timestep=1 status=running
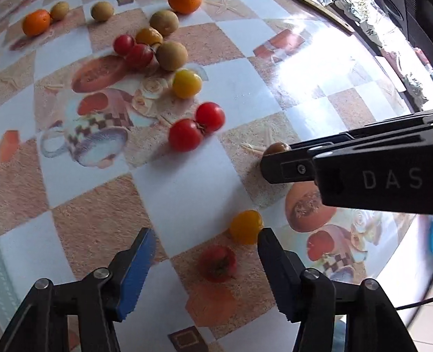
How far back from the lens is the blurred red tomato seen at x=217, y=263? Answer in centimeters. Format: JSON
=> {"value_cm": 11.9}
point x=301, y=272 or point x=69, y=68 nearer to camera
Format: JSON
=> {"value": "point x=301, y=272"}
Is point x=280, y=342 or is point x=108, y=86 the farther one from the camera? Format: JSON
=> {"value": "point x=108, y=86"}
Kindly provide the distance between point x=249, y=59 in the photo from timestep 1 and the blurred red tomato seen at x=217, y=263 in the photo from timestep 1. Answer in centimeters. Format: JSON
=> {"value_cm": 17.7}
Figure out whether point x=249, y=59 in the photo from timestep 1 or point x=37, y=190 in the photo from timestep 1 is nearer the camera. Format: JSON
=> {"value": "point x=37, y=190 in the photo from timestep 1"}
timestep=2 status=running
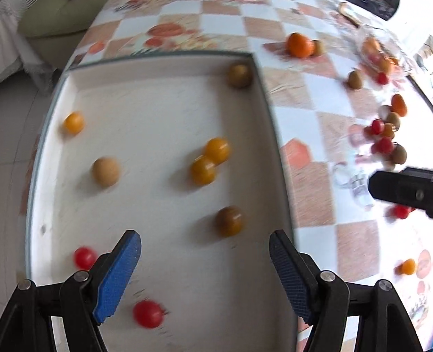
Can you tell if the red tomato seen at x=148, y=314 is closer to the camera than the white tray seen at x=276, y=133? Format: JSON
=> {"value": true}
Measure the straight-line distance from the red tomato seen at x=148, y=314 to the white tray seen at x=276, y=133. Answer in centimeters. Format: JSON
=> {"value_cm": 16.6}
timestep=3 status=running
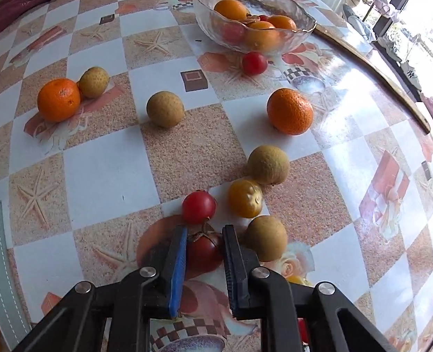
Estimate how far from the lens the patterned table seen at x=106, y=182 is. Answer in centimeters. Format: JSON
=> {"value_cm": 13.2}
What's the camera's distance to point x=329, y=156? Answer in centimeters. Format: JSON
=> {"value_cm": 16.2}
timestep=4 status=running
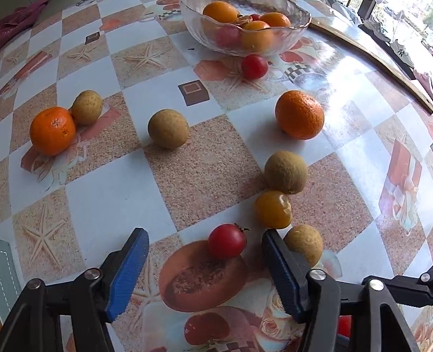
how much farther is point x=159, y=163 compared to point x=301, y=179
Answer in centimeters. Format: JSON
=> {"value_cm": 2.1}
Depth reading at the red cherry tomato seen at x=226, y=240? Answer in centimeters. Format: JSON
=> {"value_cm": 11.0}
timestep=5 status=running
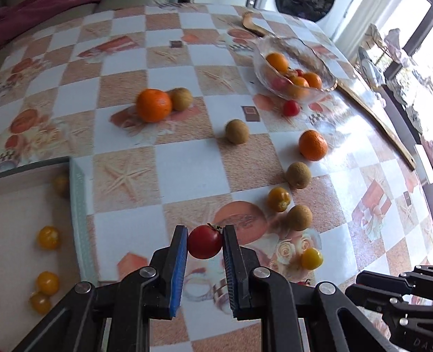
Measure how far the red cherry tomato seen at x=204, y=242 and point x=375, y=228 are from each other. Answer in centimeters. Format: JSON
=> {"value_cm": 24.7}
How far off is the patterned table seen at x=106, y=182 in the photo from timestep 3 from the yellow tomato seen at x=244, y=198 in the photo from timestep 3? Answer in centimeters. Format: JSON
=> {"value_cm": 9.2}
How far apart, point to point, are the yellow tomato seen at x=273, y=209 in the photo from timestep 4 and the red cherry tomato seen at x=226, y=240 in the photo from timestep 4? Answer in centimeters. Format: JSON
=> {"value_cm": 3.0}
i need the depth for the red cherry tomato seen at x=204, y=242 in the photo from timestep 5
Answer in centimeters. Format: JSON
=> {"value_cm": 11.5}
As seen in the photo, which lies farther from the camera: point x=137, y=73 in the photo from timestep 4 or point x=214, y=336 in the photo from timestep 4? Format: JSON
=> {"value": "point x=137, y=73 in the photo from timestep 4"}
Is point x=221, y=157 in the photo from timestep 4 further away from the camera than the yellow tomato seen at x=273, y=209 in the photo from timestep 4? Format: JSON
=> {"value": true}
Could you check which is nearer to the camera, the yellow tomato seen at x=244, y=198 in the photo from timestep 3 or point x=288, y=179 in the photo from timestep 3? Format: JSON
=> {"value": "yellow tomato seen at x=244, y=198 in the photo from timestep 3"}
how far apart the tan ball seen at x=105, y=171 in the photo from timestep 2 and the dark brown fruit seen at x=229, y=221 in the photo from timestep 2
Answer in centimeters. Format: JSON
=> {"value_cm": 10.3}
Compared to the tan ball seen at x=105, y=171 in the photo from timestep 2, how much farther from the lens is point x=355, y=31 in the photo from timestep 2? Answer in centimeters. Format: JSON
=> {"value_cm": 16.4}
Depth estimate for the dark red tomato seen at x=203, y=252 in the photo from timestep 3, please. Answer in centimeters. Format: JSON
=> {"value_cm": 11.5}
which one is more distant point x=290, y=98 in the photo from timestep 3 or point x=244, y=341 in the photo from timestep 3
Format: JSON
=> {"value": "point x=290, y=98 in the photo from timestep 3"}
